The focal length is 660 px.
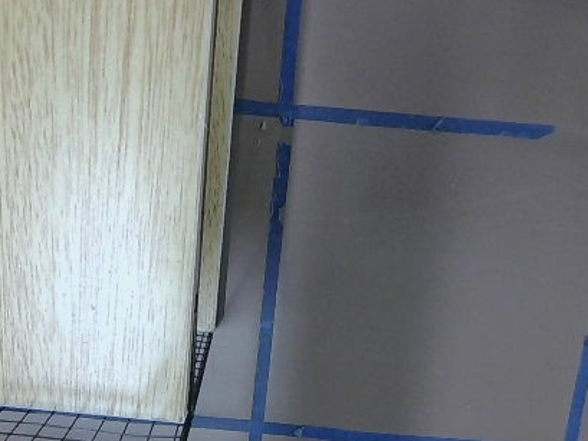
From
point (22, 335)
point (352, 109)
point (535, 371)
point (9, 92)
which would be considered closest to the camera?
point (9, 92)

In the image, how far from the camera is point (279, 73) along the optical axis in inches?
18.00

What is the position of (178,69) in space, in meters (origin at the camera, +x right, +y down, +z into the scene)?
(-0.054, -0.071, 0.315)

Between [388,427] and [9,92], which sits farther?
[388,427]

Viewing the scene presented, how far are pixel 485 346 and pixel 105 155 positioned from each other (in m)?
0.321

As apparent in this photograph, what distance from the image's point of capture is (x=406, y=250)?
481 mm

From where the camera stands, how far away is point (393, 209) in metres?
0.476

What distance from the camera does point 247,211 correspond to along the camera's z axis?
1.546ft

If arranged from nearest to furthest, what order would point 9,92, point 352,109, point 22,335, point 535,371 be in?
point 9,92, point 22,335, point 352,109, point 535,371

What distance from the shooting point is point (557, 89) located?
0.467 m

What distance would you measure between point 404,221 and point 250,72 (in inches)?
5.88

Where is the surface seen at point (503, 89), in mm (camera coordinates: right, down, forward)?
(142, -88, 466)

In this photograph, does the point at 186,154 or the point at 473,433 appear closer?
the point at 186,154

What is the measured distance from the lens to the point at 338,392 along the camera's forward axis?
49.6 centimetres

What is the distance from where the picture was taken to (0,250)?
30.5 cm

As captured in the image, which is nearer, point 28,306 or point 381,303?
point 28,306

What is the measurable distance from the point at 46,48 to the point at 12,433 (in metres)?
0.290

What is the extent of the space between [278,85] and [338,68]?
4.2cm

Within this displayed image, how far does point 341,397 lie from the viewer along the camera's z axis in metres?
0.497

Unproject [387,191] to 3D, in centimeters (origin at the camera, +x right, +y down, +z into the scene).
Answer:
(6.5, -2.0, 47.4)

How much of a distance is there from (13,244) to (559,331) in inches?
15.11

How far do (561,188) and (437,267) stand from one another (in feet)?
0.330

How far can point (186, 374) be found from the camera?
36.1 centimetres
